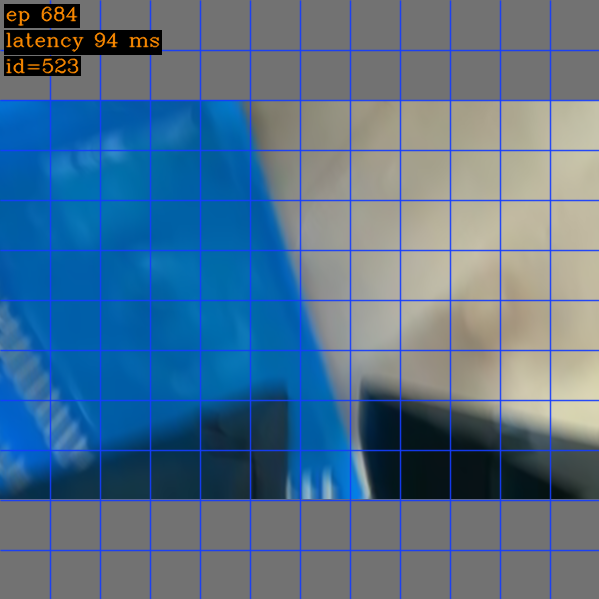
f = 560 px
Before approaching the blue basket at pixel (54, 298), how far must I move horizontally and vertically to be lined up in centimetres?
You'd go 7.8 centimeters to the left and 0.1 centimeters up.

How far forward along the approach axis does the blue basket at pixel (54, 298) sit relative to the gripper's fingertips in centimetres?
7.3 centimeters ahead.

